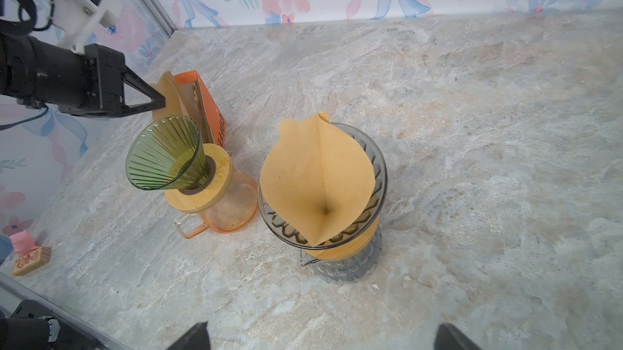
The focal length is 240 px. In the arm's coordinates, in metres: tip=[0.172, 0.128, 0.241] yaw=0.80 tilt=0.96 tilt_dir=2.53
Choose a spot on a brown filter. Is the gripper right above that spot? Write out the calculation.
Brown filter: at (317, 179)
Where the gripper would land: (362, 333)
Offset right in the picture ≈ -0.026 m
Offset up in the picture ≈ 0.132 m
Picture right, in the arm's axes = (cos(yaw), sin(yaw)) = (cos(0.80), sin(0.80)) = (0.697, 0.717)
Picture up, in the arm's axes = (-sin(yaw), cos(yaw)) = (-0.717, 0.697)
Move = offset right × picture right + offset up × picture up = -0.026 × (0.697, 0.717) + 0.132 × (-0.717, 0.697) = (-0.113, 0.073) m
New position = tip + move = (0.172, 0.128) + (-0.113, 0.073) = (0.059, 0.201) m
Distance to move = √((-0.113)² + 0.073²) = 0.135 m
Lined up (within 0.02 m)? 0.135 ≥ 0.02, so no
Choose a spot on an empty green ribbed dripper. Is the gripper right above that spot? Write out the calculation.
Empty green ribbed dripper: at (163, 153)
Where the gripper would land: (362, 333)
Offset right in the picture ≈ -0.230 m
Offset up in the picture ≈ 0.195 m
Picture right, in the arm's axes = (cos(yaw), sin(yaw)) = (cos(0.80), sin(0.80)) = (0.697, 0.717)
Picture up, in the arm's axes = (-sin(yaw), cos(yaw)) = (-0.717, 0.697)
Move = offset right × picture right + offset up × picture up = -0.230 × (0.697, 0.717) + 0.195 × (-0.717, 0.697) = (-0.300, -0.029) m
New position = tip + move = (0.172, 0.128) + (-0.300, -0.029) = (-0.128, 0.099) m
Distance to move = √((-0.300)² + (-0.029)²) = 0.301 m
Lined up (within 0.02 m)? 0.301 ≥ 0.02, so no
